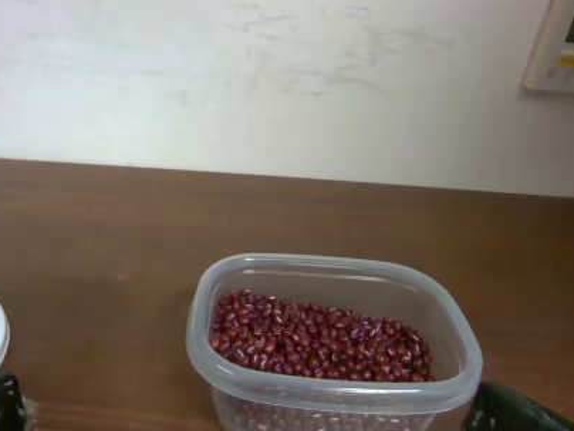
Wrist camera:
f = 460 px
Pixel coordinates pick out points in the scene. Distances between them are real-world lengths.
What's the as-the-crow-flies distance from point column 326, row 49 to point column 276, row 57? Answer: 6.0 centimeters
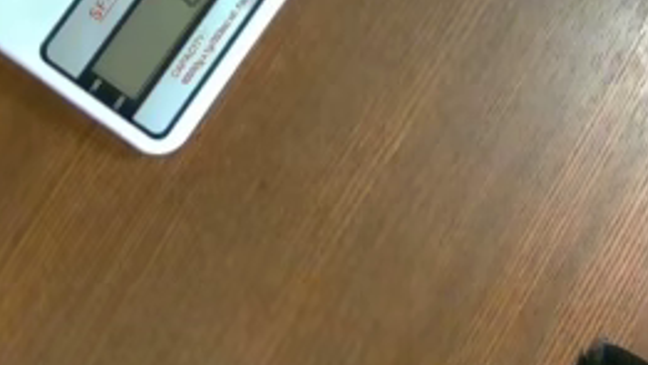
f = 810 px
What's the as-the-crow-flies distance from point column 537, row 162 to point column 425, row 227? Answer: 5.3 centimeters
